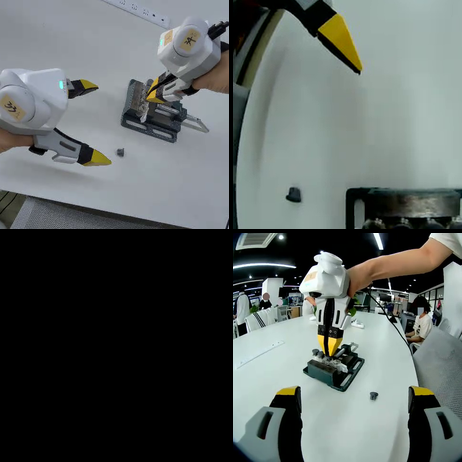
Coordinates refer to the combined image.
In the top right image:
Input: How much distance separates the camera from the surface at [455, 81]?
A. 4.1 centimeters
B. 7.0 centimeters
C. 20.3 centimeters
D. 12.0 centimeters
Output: C. 20.3 centimeters
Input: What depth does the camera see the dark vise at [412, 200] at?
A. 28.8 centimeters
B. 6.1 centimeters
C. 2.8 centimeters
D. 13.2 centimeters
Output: D. 13.2 centimeters
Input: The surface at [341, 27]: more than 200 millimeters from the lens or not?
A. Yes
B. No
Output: B. No
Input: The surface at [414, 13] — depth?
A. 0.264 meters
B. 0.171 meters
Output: A. 0.264 meters
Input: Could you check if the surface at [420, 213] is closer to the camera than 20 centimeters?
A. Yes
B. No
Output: A. Yes
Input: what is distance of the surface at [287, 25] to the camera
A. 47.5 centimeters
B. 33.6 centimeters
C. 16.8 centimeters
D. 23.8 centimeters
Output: B. 33.6 centimeters
